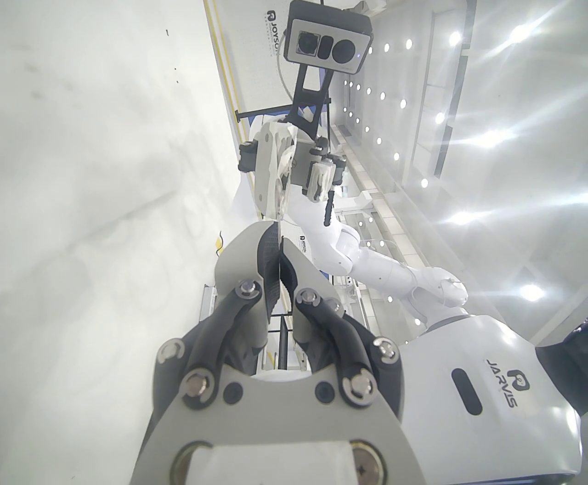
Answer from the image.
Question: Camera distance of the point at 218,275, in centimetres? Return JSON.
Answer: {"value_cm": 9.7}

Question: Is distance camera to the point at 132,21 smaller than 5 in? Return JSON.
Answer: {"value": false}

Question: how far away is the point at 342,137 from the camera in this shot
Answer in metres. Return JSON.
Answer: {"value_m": 6.898}

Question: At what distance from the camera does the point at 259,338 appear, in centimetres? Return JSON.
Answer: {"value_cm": 9.4}

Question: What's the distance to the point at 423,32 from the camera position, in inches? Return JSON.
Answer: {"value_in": 149.5}

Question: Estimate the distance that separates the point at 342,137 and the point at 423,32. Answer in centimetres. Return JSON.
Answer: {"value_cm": 327.1}

